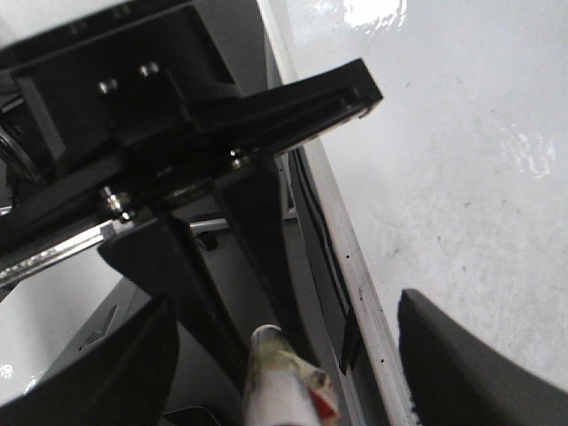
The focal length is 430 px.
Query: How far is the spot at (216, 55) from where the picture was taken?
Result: 13.6 cm
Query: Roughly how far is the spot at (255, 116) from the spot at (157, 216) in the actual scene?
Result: 4.1 cm
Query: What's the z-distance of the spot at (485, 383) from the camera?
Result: 7.2 cm
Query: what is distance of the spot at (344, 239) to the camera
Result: 32.6 cm
